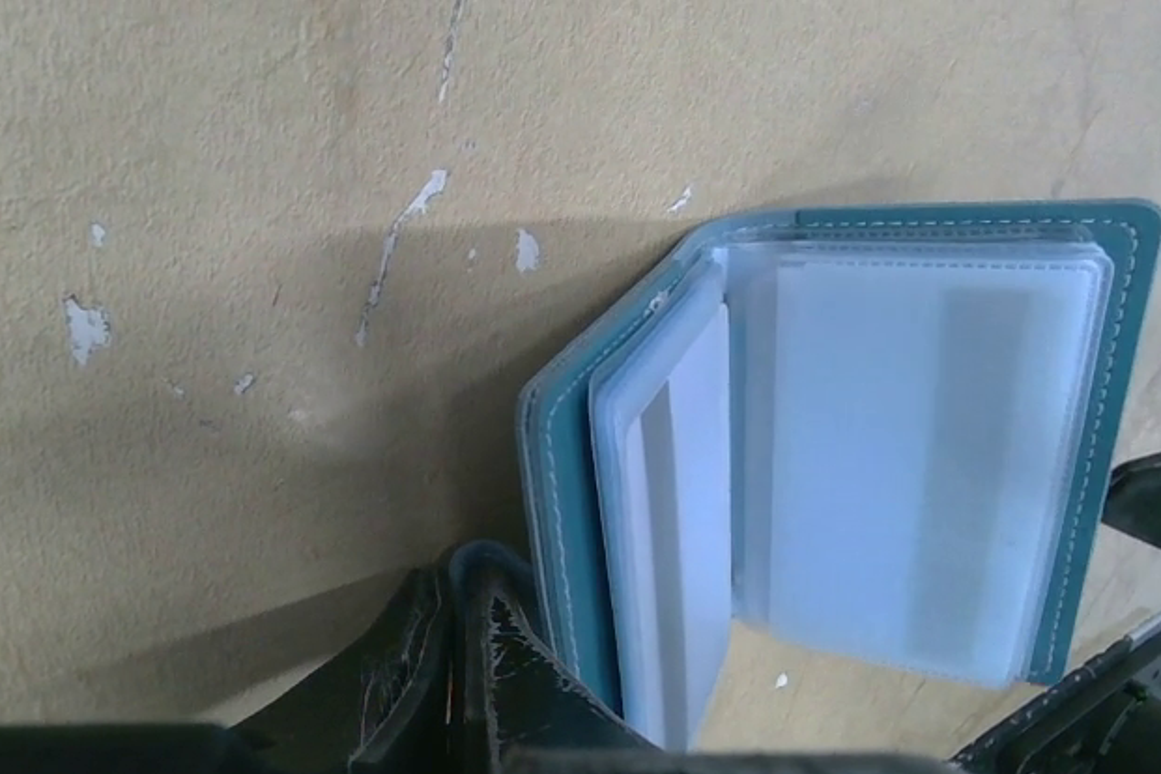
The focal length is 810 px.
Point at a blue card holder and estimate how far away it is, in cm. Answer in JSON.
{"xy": [819, 429], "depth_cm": 15.7}
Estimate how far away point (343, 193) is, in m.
0.119
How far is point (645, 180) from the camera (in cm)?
14.9
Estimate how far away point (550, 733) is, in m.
0.076
